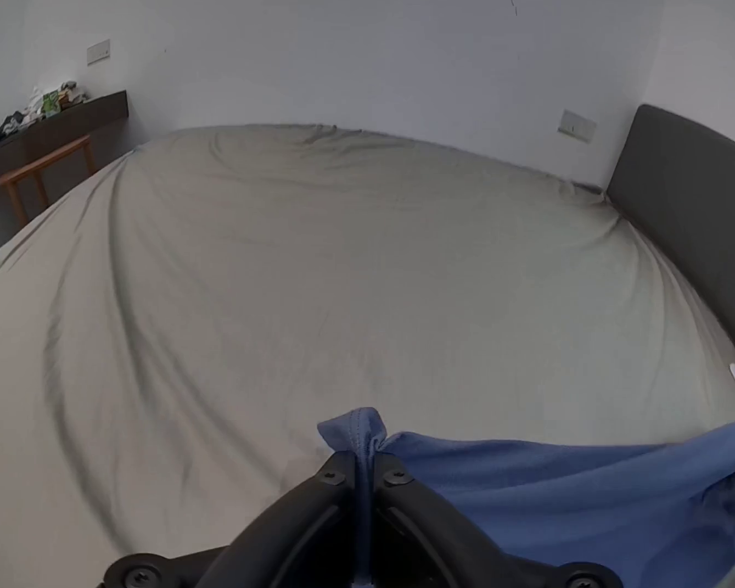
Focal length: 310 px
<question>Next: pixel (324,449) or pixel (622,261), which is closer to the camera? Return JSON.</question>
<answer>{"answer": "pixel (324,449)"}</answer>
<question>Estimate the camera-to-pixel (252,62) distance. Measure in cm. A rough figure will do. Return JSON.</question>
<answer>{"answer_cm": 97}</answer>
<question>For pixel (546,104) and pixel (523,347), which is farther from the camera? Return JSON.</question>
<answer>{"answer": "pixel (546,104)"}</answer>
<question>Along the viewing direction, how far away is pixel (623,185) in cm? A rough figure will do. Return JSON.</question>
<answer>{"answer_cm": 100}</answer>
